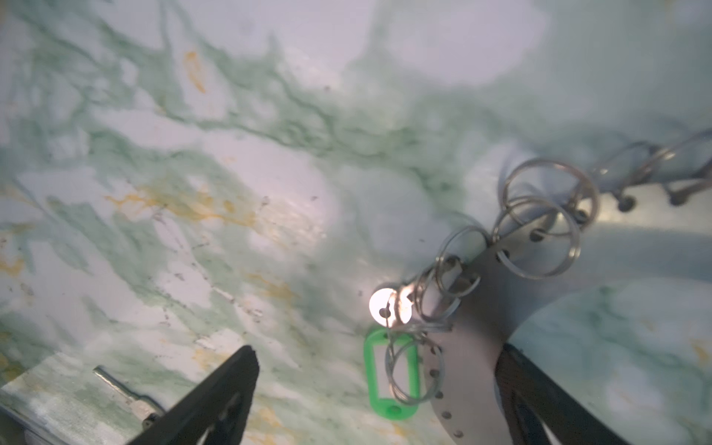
> If the small metal pin seen at <123, 388>'s image x-coordinate (increasing rightward) were mistakenly reported using the green-tagged key seen at <391, 373>'s, would the value be too small or too large? Answer in JSON.
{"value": "too large"}
> If the image were flipped so that left becomes right, which side of the small metal pin seen at <123, 388> would the green-tagged key seen at <391, 373> be on, left or right? Answer in JSON.
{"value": "left"}
